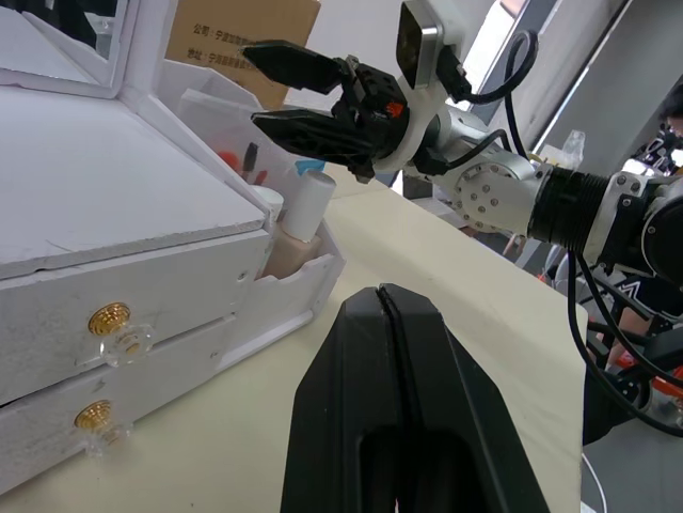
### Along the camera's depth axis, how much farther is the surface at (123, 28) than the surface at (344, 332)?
14.6 centimetres

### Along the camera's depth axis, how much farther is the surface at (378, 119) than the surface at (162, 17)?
6.5 centimetres

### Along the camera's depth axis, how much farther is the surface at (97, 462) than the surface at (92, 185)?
2.9 centimetres

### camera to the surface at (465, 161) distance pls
31.8 centimetres

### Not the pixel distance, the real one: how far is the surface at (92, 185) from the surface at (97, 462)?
12.6 centimetres

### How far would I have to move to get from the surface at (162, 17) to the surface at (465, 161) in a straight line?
22.0 centimetres

